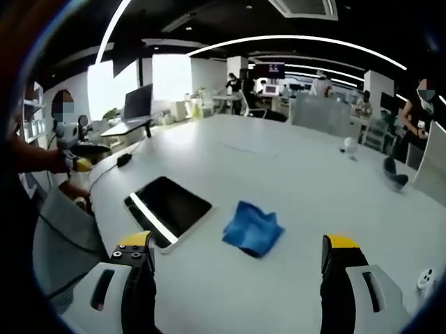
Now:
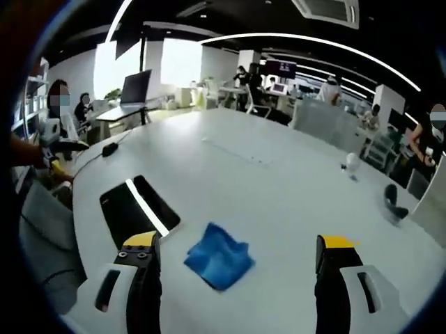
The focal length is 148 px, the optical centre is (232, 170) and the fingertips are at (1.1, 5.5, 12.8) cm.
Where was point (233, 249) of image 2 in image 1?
[264, 219]
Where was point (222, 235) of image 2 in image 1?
[253, 209]
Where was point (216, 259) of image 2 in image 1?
[251, 230]
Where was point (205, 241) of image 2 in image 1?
[238, 218]
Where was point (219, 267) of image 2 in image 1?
[256, 236]
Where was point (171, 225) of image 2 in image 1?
[203, 211]
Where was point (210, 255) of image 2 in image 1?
[244, 228]
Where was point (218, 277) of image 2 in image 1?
[256, 244]
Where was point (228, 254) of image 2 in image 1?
[261, 223]
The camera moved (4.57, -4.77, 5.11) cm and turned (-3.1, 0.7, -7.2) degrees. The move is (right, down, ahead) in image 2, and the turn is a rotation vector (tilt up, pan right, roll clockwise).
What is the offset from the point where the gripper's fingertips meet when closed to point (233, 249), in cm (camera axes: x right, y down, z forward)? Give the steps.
In image 1: (264, 219)
Lens distortion: too large to triangulate
Depth by eye ≈ 22.7 cm
Right of the camera ≈ 0.3 cm
Down from the camera ≈ 13.5 cm
From the fingertips = (right, down, depth) - fingertips = (0.3, 13.5, 22.7) - (1.1, 5.5, 12.8) = (-0.8, 8.0, 9.9) cm
Would closing now pinch that exact spot? no
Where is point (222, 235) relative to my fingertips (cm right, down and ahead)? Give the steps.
In image 1: (253, 209)
Lens distortion: too large to triangulate
Depth by eye ≈ 24.6 cm
Right of the camera ≈ -1.7 cm
Down from the camera ≈ 11.6 cm
From the fingertips = (right, down, depth) - fingertips = (-1.7, 11.6, 24.6) - (1.1, 5.5, 12.8) = (-2.8, 6.1, 11.8) cm
Would closing now pinch that exact spot? no
